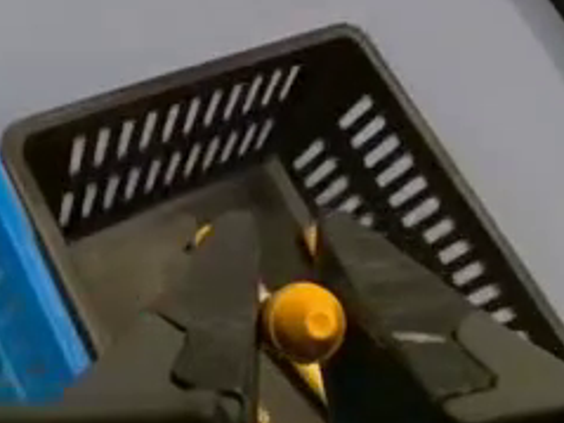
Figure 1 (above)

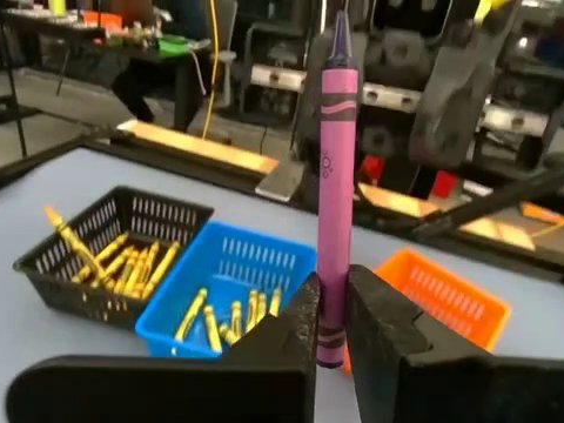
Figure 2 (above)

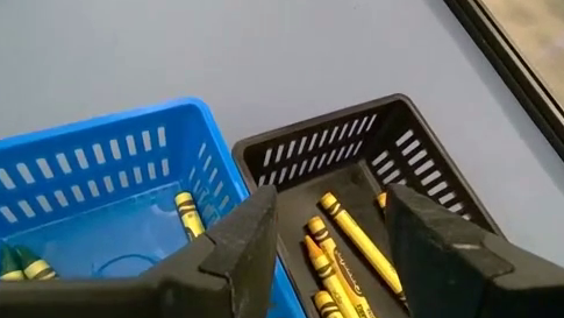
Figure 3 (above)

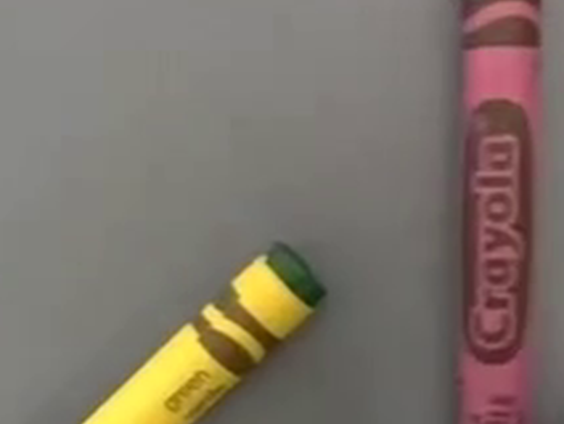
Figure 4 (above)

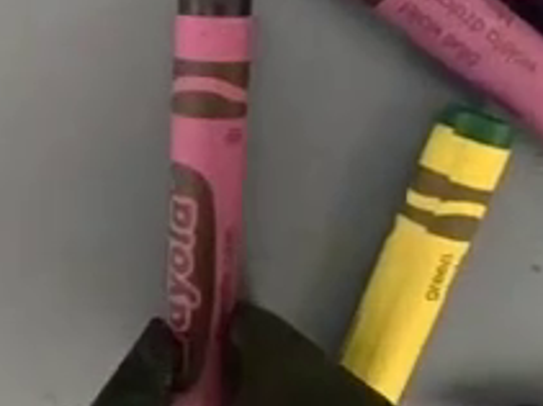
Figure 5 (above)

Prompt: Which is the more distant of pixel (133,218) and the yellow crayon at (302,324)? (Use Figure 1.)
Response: pixel (133,218)

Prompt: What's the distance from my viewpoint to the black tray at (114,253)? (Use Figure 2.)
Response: roughly 39.1cm

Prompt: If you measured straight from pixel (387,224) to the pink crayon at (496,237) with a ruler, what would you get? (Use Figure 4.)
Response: roughly 1.3cm

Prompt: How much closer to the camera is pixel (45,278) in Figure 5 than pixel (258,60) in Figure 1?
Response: 9.2cm

